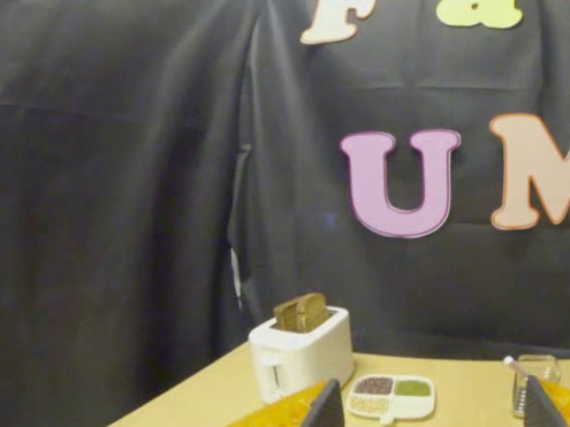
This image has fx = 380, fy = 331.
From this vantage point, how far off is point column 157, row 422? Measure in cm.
55.0
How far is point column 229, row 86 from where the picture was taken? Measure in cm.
104.5
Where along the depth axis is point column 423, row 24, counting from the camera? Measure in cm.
84.4
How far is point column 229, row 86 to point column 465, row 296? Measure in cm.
91.3
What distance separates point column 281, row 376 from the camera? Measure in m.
0.561
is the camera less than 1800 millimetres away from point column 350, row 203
Yes.
